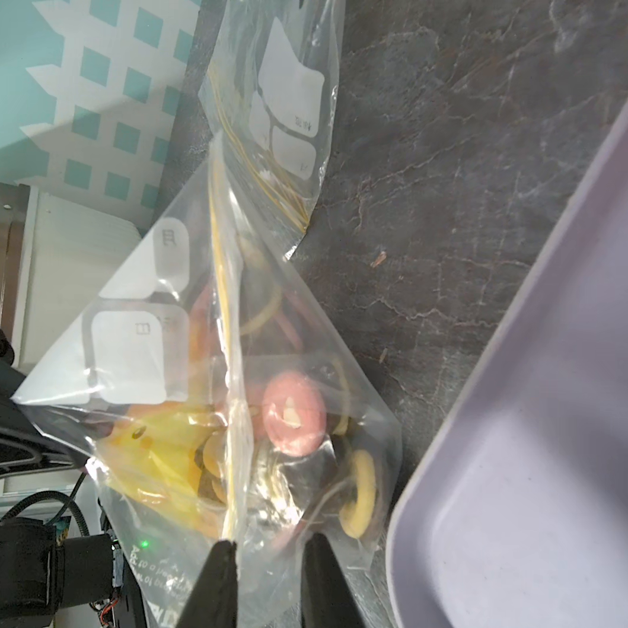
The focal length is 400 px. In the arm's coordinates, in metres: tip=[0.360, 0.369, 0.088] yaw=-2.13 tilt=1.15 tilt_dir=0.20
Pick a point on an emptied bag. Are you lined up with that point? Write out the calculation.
Emptied bag: at (283, 123)
Where the gripper would land if lowered straight down: (451, 539)
Offset right in the picture ≈ -0.046 m
Offset up in the picture ≈ 0.173 m
Picture right, in the arm's axes = (cos(yaw), sin(yaw)) = (cos(-2.13), sin(-2.13)) = (-0.531, -0.848)
Picture up, in the arm's axes = (-sin(yaw), cos(yaw)) = (0.848, -0.531)
Move = offset right × picture right + offset up × picture up = -0.046 × (-0.531, -0.848) + 0.173 × (0.848, -0.531) = (0.171, -0.053) m
Target = tip + move = (0.360, 0.369) + (0.171, -0.053) = (0.531, 0.316) m
Length of the move = √(0.171² + (-0.053)²) = 0.179 m
Lined up (within 0.02 m)? 0.179 ≥ 0.02, so no
